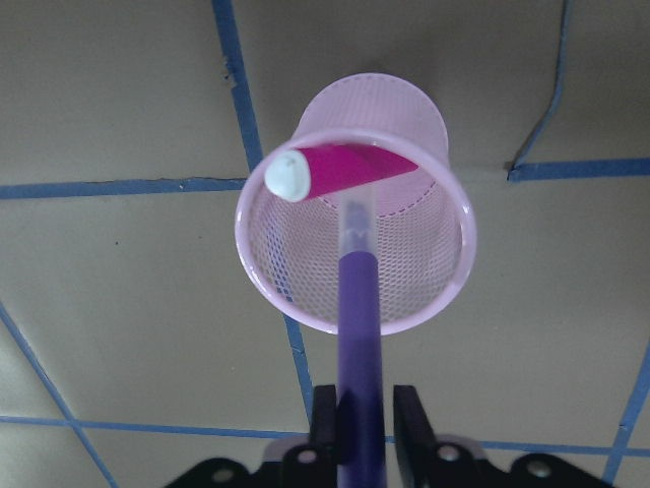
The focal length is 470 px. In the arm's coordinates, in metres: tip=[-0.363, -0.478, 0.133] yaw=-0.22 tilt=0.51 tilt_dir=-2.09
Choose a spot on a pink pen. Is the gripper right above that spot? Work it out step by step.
Pink pen: at (306, 173)
Going straight down, the gripper lands at: (378, 286)
Error right in the picture ≈ -0.025 m
Error up in the picture ≈ 0.070 m
Picture right, in the arm's axes = (cos(yaw), sin(yaw)) = (cos(-0.22), sin(-0.22)) = (0.976, -0.218)
Picture up, in the arm's axes = (-sin(yaw), cos(yaw)) = (0.218, 0.976)
Move = error right × picture right + error up × picture up = -0.025 × (0.976, -0.218) + 0.070 × (0.218, 0.976) = (-0.009, 0.074) m
Goal = tip + move = (-0.363, -0.478) + (-0.009, 0.074) = (-0.372, -0.404) m
Length of the move = √((-0.009)² + 0.074²) = 0.075 m
Lined up (within 0.02 m)? 0.075 ≥ 0.02, so no
